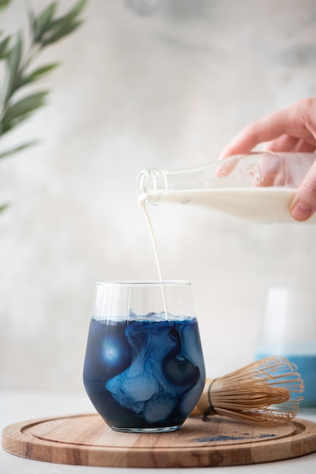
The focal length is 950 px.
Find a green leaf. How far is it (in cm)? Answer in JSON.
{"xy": [13, 65], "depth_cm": 90.3}
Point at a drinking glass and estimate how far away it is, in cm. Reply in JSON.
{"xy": [144, 356], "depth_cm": 63.2}
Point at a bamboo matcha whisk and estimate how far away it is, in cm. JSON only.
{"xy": [254, 393], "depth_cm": 69.6}
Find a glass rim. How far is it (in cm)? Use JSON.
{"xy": [144, 282], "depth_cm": 64.9}
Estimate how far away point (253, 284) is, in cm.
93.7
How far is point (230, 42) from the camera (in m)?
0.946
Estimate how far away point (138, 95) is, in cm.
97.8
